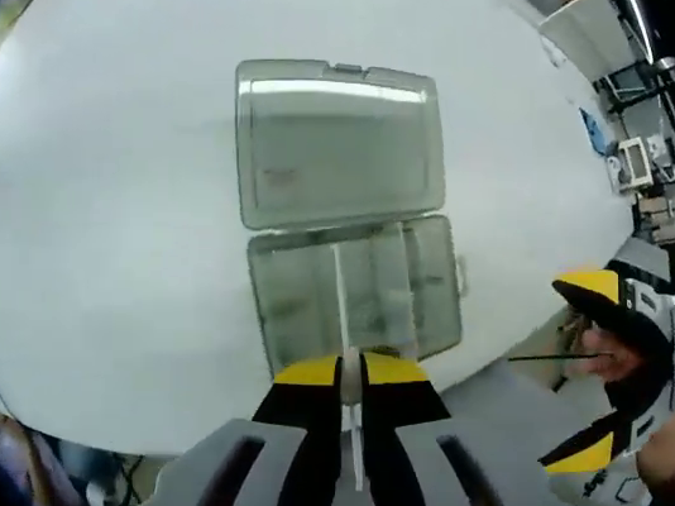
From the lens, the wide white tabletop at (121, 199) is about 173 millimetres away.
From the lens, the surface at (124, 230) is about 174 millimetres away.
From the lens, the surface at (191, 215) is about 195 millimetres away.
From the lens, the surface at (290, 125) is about 169 millimetres away.
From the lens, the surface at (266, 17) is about 215 millimetres away.
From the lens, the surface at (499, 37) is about 371 millimetres away.
